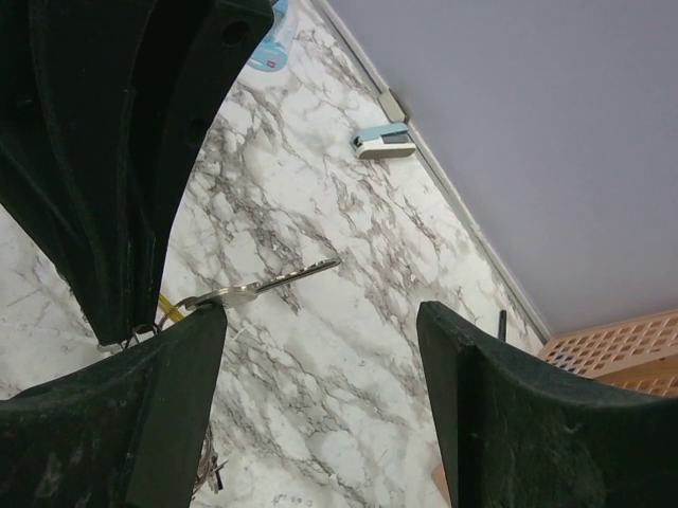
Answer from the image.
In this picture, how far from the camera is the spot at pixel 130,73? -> 100 mm.
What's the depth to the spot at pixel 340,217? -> The spot at pixel 340,217 sits about 593 mm away.
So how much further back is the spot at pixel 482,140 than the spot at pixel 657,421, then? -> It's 592 mm deeper.
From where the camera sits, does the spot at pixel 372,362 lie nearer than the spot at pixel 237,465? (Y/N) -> N
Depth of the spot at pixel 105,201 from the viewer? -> About 117 mm.
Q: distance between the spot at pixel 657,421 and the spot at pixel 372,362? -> Looks like 505 mm.
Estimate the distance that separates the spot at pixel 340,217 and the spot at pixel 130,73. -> Approximately 496 mm.
